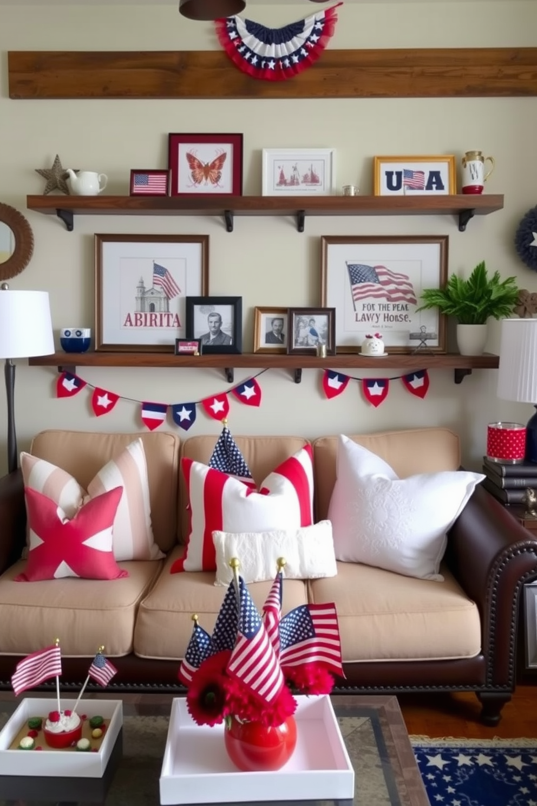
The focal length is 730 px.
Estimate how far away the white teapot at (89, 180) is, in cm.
285.9
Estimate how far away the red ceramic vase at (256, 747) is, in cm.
150.6
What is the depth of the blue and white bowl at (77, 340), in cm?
295.9
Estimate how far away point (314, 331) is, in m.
2.99
